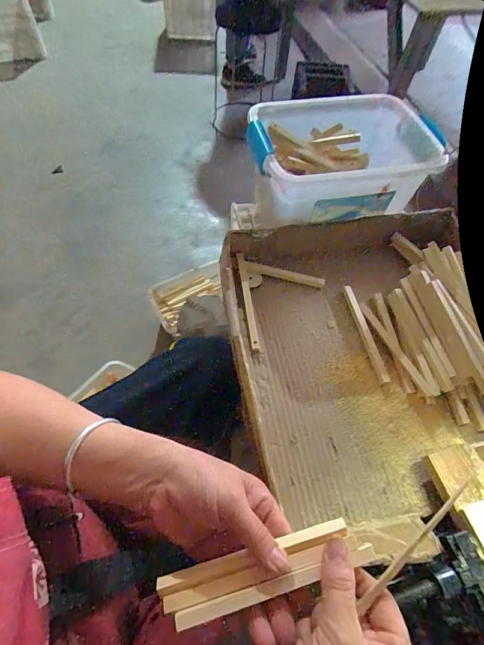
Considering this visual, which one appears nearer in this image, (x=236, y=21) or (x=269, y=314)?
(x=269, y=314)

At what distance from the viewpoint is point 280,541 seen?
0.280 meters

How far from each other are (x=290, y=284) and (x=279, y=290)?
0.075ft

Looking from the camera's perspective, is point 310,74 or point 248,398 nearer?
point 248,398

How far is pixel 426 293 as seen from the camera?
0.492 m

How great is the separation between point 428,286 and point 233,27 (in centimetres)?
236.8

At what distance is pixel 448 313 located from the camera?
18.62 inches

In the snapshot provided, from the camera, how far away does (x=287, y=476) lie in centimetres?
40.3

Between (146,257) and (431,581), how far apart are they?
1.275 m

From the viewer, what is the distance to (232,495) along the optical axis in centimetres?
27.4

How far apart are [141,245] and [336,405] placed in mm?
1132

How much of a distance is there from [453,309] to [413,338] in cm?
6.6

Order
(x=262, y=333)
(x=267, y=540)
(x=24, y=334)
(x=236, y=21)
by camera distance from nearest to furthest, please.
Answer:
(x=267, y=540)
(x=262, y=333)
(x=24, y=334)
(x=236, y=21)

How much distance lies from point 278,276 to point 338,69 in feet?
6.533

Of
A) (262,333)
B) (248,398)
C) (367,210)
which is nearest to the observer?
(248,398)

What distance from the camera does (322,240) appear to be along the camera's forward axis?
0.566m

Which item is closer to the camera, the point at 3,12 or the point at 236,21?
the point at 3,12

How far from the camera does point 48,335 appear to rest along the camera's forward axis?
118.7 cm

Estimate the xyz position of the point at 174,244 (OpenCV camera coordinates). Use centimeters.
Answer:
(-27.6, -31.8, 139.6)

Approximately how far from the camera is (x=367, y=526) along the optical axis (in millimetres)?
384

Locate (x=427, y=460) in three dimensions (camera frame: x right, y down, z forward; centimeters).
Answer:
(22.0, 16.4, 40.5)

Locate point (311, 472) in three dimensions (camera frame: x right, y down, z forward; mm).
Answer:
(84, 180, 410)

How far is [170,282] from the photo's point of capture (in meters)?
1.151
